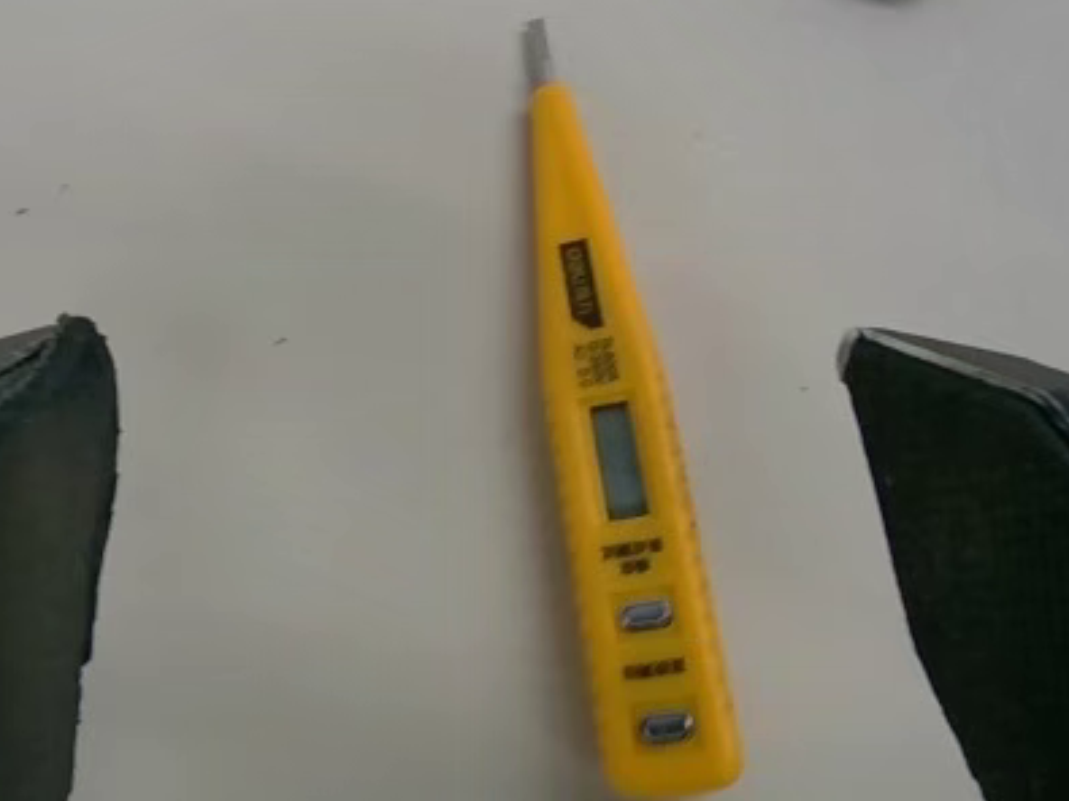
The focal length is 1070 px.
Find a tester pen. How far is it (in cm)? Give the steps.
Pixel: (623, 477)
Opposite edges: (549, 420), (666, 398)
Span in pixels = sqrt((666 - 549)^2 + (420 - 398)^2) = 119 px
Actual span ≈ 1.6 cm
Distance from the camera = focal length * actual span / span in pixels = 1070 * 1.6 / 119 = 14.4 cm
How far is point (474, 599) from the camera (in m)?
0.137
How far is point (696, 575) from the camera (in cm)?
13.7
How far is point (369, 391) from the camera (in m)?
0.148
